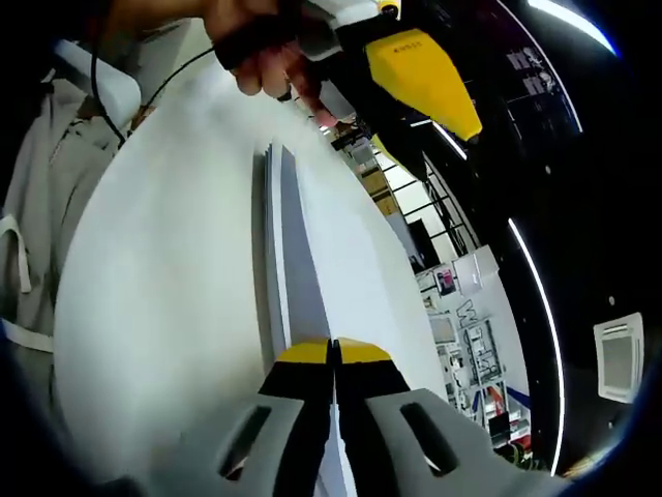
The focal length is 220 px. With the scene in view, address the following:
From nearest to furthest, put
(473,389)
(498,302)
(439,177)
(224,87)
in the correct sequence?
(224,87), (473,389), (498,302), (439,177)

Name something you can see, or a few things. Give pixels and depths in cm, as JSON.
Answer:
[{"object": "sheet", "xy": [186, 269], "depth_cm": 8.4}]

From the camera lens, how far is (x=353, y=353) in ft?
0.302

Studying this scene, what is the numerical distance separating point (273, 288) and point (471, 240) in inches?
240.08

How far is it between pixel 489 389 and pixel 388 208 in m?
5.200

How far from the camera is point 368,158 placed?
18.675ft

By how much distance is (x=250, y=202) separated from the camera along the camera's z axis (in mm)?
149

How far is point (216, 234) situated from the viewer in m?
0.109

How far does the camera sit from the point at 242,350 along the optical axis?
0.092 m

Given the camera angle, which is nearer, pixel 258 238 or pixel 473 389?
pixel 258 238

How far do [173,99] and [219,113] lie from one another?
0.053m

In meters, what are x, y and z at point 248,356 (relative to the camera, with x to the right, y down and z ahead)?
(-0.042, 0.056, 0.093)

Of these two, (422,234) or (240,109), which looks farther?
(422,234)

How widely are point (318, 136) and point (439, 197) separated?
19.505 feet

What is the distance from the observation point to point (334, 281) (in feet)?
0.724

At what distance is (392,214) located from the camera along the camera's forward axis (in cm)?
513.3

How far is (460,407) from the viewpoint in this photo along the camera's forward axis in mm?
2090

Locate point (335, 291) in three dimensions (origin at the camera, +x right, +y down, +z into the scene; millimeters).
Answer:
(4, 46, 214)
